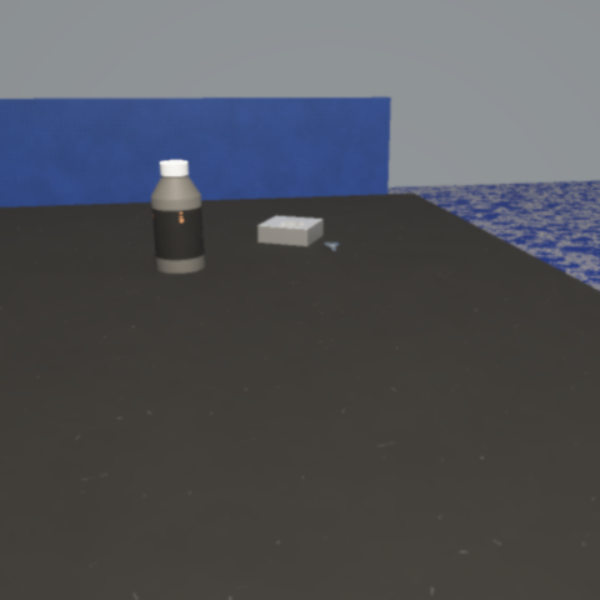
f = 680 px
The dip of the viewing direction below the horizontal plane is 19 degrees.
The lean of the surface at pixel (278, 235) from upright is 0 degrees.
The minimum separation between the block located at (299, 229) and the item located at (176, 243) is 11.4 centimeters.
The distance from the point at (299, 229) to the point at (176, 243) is 18.2 centimeters.
